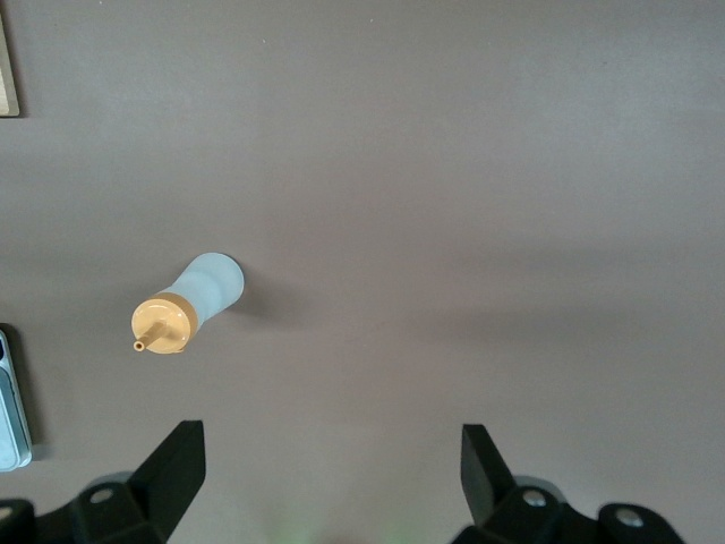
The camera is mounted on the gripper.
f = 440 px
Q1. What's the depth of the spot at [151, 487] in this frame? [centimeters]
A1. Approximately 11.3 centimetres

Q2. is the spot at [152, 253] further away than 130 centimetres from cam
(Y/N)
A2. N

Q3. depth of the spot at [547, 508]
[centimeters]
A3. Approximately 10.0 centimetres

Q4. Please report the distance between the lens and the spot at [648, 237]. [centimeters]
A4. Approximately 52.8 centimetres

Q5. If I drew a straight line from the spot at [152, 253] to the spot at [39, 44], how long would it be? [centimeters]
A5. Approximately 25.1 centimetres

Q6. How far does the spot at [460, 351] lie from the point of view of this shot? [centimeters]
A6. Approximately 56.7 centimetres

